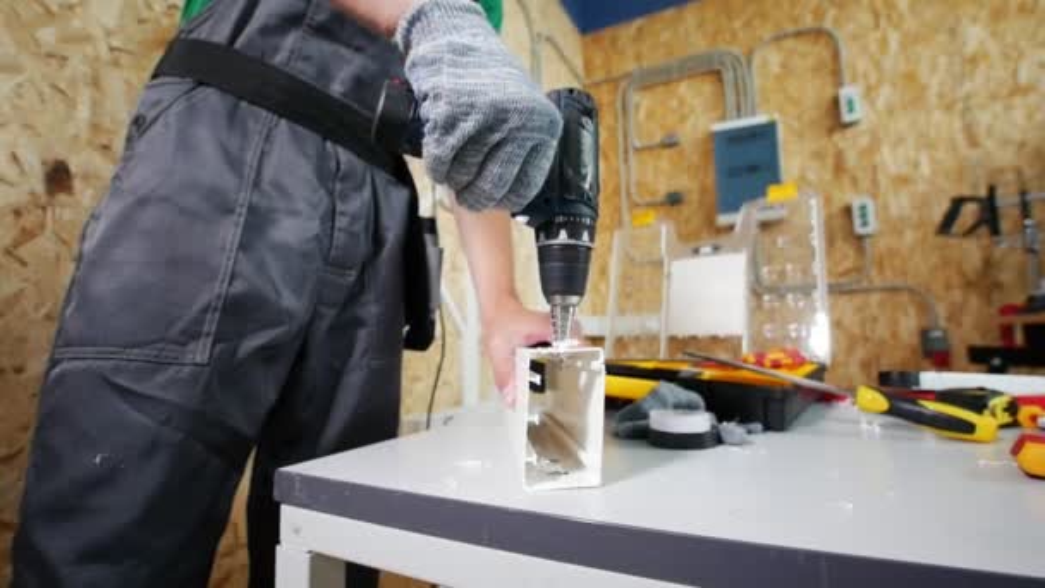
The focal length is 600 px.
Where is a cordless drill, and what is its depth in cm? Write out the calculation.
Location: (547, 207)
Edge pixels: (396, 79), (592, 245)
Apparent size = sqrt((592 - 396)^2 + (245 - 79)^2) = 257 px
Actual size ≈ 22.2 cm
Distance = focal length * actual size / apparent size = 600 * 22.2 / 257 = 51.8 cm
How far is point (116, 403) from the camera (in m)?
0.539
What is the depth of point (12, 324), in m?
0.772
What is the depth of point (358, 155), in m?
0.715
